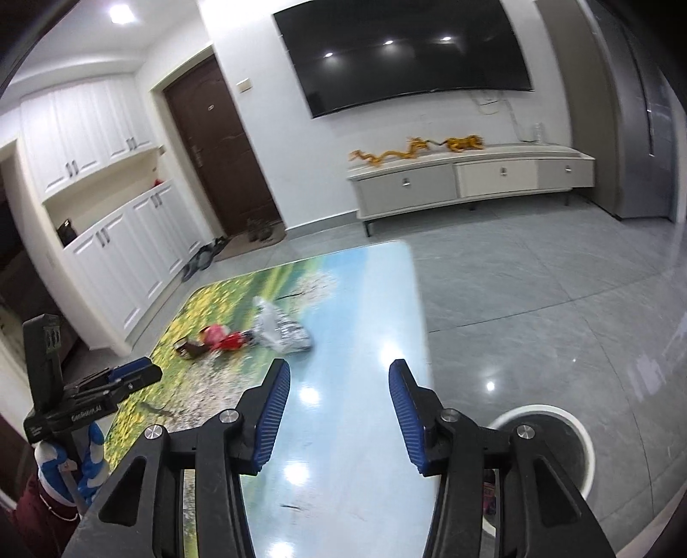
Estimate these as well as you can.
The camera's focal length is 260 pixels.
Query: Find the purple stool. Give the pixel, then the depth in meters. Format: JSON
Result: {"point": null, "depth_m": null}
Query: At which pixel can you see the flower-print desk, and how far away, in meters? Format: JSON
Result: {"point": [365, 429], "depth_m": 0.25}
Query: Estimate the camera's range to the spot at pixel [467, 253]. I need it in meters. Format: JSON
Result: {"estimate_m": 1.21}
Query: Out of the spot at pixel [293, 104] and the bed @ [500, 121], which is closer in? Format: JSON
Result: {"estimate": null}
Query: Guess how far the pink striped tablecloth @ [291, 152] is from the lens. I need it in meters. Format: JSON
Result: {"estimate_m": null}
